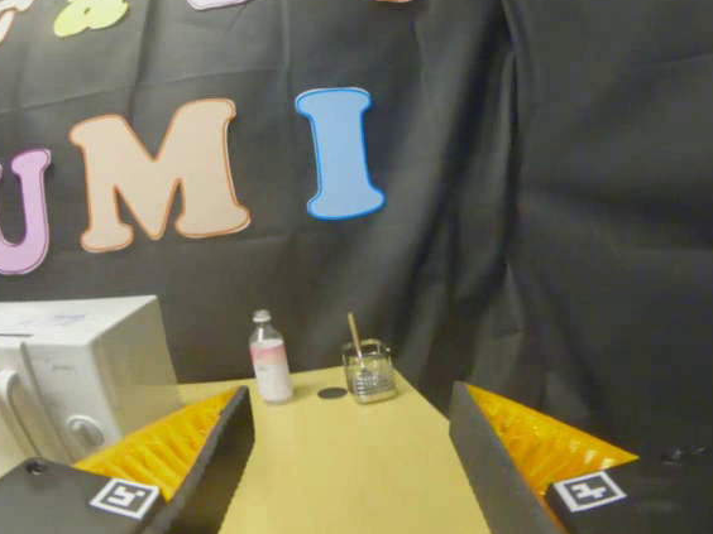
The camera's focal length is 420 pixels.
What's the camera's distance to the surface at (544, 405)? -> about 85.1 cm
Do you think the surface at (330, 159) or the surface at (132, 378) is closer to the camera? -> the surface at (132, 378)
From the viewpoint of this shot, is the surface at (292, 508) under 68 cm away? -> yep
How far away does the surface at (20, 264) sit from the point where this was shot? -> about 67.7 cm
